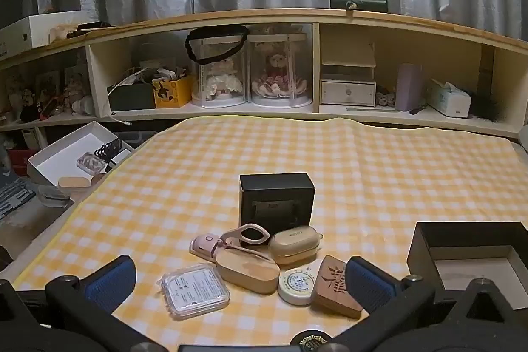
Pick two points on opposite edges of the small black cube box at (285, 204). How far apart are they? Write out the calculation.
Real size ≈ 10.7 cm
Endpoints: (239, 204), (313, 204)
Size in pixels = 313 − 239 = 74 px
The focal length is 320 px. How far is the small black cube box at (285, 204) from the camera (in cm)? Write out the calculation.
Distance = focal length × real size / size in pixels = 320 × 10.7 / 74 = 46.3 cm
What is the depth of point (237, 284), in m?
0.404
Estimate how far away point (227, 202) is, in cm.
56.7
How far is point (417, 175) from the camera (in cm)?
61.4
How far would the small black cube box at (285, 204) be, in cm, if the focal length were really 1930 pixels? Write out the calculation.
Distance = focal length × real size / size in pixels = 1930 × 10.7 / 74 = 279.1 cm
